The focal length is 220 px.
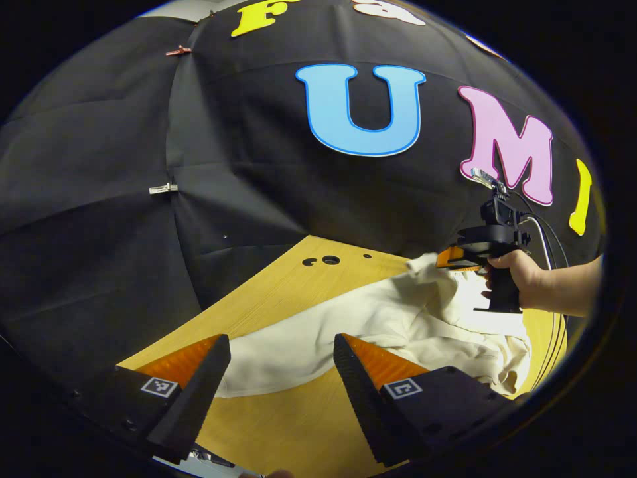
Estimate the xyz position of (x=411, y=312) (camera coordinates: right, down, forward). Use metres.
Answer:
(0.210, 0.178, 0.413)

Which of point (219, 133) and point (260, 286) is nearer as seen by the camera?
point (260, 286)

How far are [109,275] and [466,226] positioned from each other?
1075mm

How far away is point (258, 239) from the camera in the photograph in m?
0.76

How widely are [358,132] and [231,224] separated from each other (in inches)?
21.40

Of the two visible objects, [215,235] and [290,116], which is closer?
[290,116]

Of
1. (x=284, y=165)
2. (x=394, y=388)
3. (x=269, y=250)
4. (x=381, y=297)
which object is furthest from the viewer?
(x=269, y=250)

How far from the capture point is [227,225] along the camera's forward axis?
2.325 ft

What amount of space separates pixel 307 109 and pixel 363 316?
0.60 meters

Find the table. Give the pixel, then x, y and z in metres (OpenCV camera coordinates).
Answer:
(285, 292), at (-0.074, 0.141, 0.474)

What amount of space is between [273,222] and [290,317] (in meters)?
0.45

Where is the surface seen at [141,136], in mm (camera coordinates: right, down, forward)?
(-528, -377, 410)

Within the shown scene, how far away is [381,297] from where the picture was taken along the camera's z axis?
0.47m

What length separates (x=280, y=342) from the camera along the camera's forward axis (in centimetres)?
32.4

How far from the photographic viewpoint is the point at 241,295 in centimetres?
44.8

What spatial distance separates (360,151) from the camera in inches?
19.94

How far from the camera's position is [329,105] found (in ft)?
1.51

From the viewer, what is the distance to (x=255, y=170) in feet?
2.17
